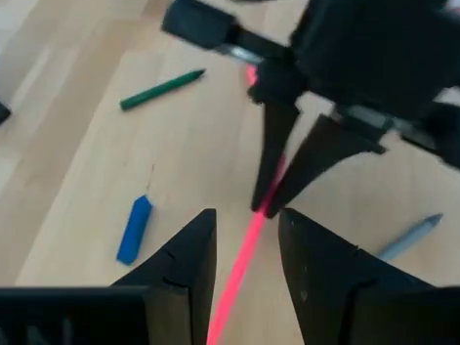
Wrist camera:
lateral offset of the short blue block at pixel (142,206) from the gripper fingers? left 6.7 centimetres
Given the gripper's current pointing direction, how far ahead of the fingertips is the short blue block at pixel (142,206)? 11.6 centimetres
What is the depth value of the green pen at pixel (183,80)? 30.7 centimetres
Tell me the horizontal and vertical moves to align the end effector with the green pen at pixel (183,80). left 4.5 centimetres / up 3.4 centimetres
